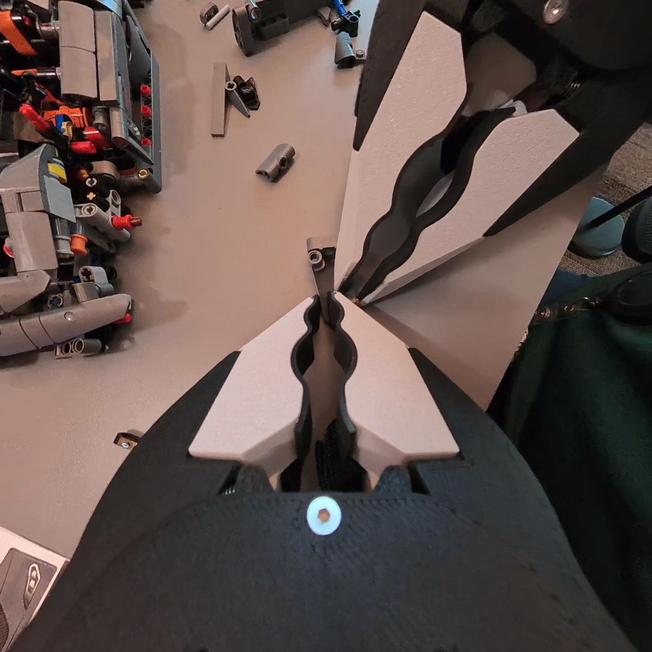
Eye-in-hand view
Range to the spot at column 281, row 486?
~13.4 centimetres
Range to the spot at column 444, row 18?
~8.3 centimetres
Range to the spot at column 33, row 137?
~12.6 centimetres
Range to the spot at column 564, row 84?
~8.6 centimetres
